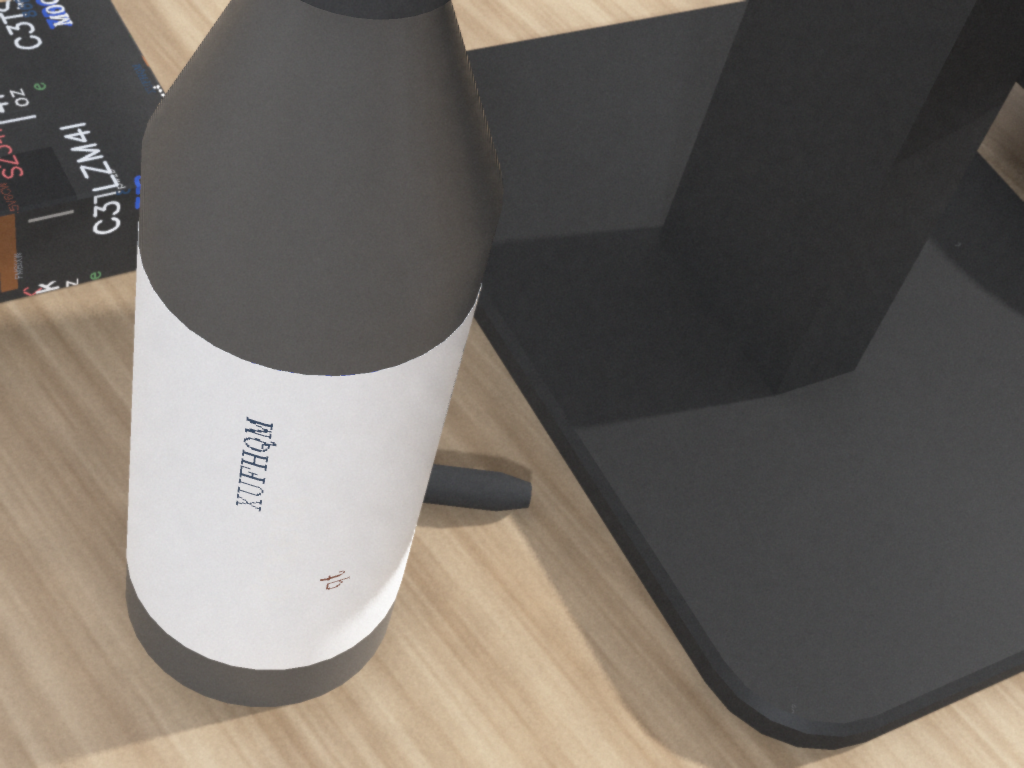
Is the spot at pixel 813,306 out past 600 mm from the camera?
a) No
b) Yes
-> a)
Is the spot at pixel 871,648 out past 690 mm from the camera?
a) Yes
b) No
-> b)
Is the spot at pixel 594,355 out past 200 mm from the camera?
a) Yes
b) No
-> a)
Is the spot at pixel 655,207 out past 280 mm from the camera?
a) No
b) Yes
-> b)
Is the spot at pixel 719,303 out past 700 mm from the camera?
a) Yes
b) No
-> b)
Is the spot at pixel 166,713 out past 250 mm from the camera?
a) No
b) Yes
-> b)
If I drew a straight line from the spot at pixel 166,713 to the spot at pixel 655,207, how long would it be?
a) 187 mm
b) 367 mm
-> a)
